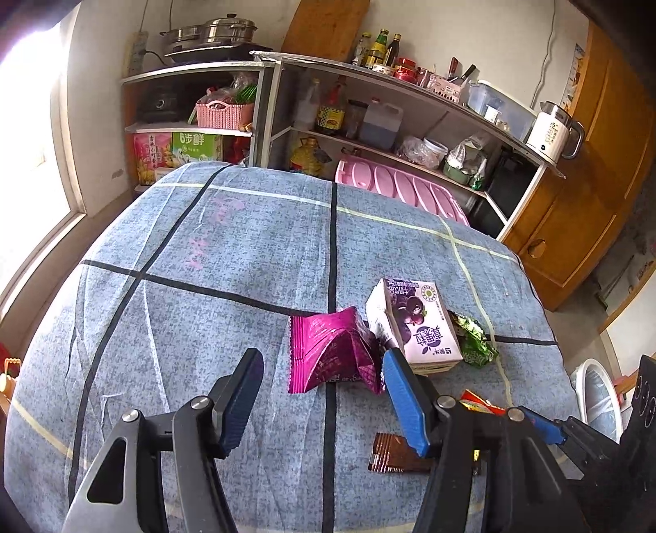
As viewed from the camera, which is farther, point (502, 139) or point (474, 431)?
point (502, 139)

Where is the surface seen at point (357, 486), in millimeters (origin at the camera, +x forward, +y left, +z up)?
(113, -19, -117)

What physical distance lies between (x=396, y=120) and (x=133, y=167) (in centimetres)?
125.0

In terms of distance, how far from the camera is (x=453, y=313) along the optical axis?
7.07 inches

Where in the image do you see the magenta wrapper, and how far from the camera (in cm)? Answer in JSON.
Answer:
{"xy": [328, 352], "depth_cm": 13.7}

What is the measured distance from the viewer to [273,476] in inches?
4.29

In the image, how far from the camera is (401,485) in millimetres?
116

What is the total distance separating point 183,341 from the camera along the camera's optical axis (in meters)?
0.148

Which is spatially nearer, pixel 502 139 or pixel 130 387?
pixel 130 387

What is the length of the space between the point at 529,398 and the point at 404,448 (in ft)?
0.516

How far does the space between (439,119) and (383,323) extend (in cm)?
124.7

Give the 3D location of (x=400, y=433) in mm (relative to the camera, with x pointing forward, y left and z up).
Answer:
(141, -50, -97)

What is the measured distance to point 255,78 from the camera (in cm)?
61.2

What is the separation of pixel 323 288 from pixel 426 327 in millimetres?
89

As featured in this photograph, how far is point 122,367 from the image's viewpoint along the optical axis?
120mm

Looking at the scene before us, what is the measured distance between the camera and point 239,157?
0.953 m

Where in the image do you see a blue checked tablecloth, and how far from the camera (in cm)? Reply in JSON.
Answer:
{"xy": [245, 254], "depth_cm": 21.4}

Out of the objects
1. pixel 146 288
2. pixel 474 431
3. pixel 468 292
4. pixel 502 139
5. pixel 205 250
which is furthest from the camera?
pixel 502 139

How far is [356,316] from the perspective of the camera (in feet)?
0.504
